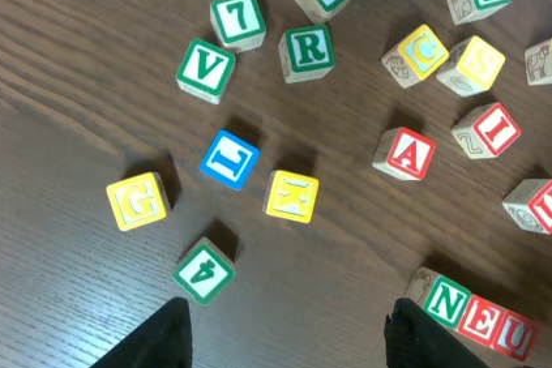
> Looking from the camera, should the label 'the red-lettered wooden cube located at (403, 154) is on the left of the yellow cube located at (136, 193)' be rejected? Return JSON.
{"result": "yes"}
> Project the centers of the yellow cube located at (136, 193) and the yellow-topped cube located at (467, 75) onto the image's horizontal axis. Which end of the resulting interval, left or right, comes from the yellow-topped cube located at (467, 75)? Return JSON.
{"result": "right"}
> Suppose you trimmed away the left half of the picture. Would most of the yellow-topped cube located at (467, 75) remain? Return JSON.
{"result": "yes"}
